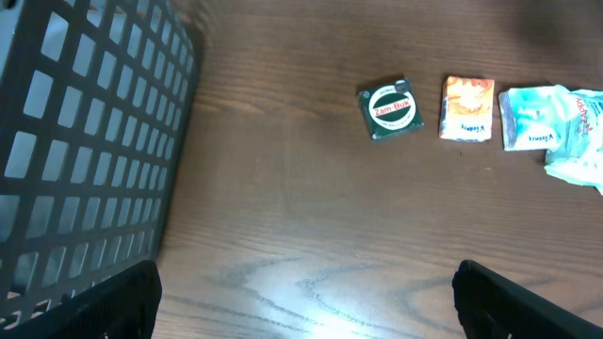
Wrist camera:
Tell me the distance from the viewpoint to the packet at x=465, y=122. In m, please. About 0.362 metres from the camera.
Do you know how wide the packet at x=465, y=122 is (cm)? Around 5.6 centimetres, I'd say.
